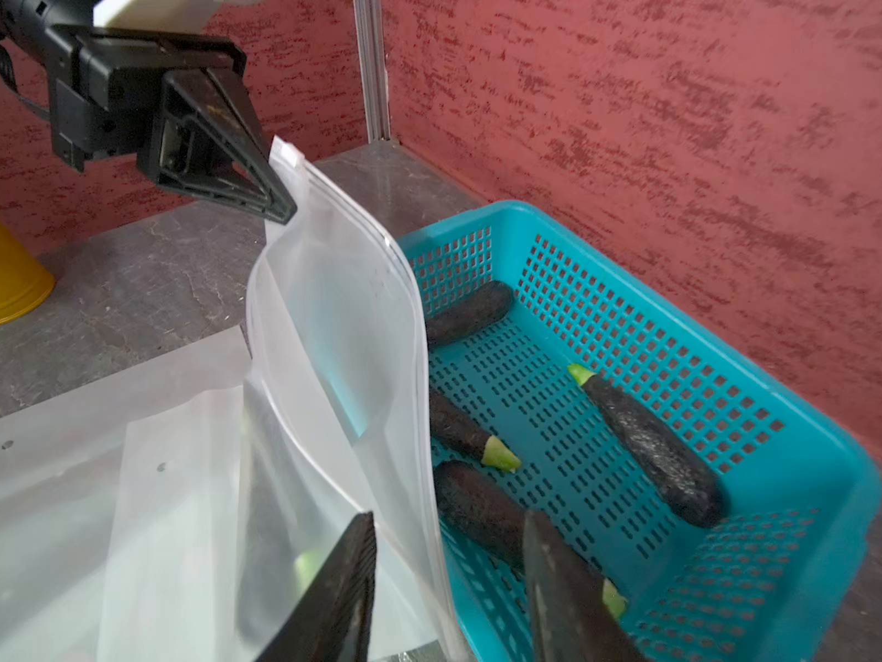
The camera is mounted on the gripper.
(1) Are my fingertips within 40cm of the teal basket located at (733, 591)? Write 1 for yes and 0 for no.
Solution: 1
